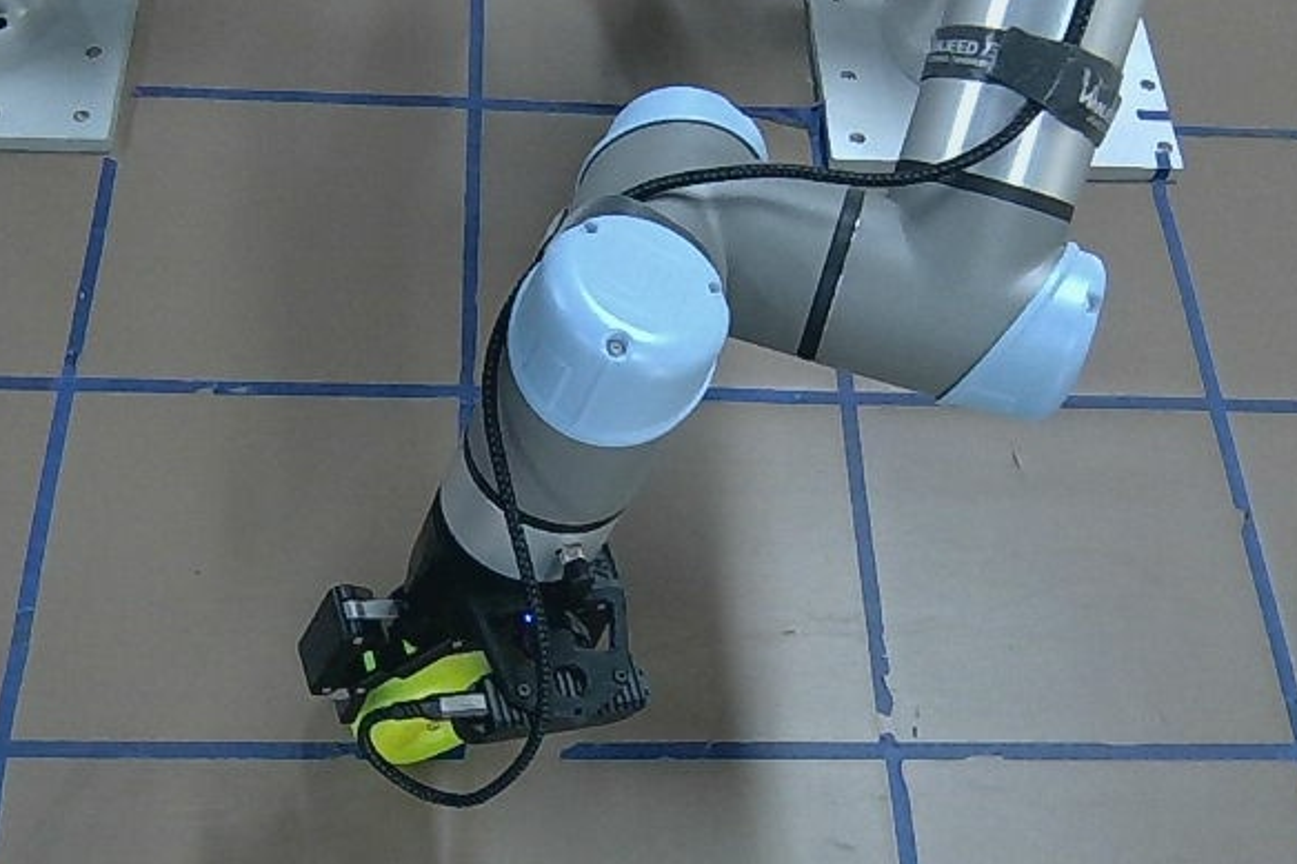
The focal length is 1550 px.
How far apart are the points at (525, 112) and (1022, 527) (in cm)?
45.1
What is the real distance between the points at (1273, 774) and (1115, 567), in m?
0.147
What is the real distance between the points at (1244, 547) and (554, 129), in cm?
53.4
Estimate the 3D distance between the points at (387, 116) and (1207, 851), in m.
0.708
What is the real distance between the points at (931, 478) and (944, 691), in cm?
14.2
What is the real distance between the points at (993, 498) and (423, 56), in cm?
50.9
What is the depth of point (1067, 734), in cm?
87.4
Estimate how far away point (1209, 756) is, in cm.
87.0
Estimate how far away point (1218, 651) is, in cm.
90.3
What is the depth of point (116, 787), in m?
0.835
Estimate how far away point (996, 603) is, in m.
0.912
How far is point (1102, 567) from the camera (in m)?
0.934
